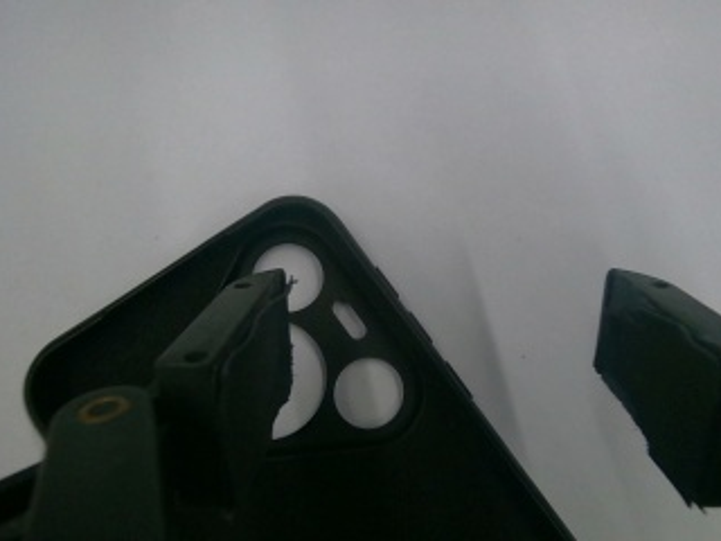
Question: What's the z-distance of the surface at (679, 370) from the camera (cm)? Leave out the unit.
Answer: 7.1

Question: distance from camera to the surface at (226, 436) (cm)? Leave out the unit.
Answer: 6.7

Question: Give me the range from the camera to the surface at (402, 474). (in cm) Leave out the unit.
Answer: 12.3

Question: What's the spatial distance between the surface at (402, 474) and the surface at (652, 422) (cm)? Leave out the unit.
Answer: 6.5

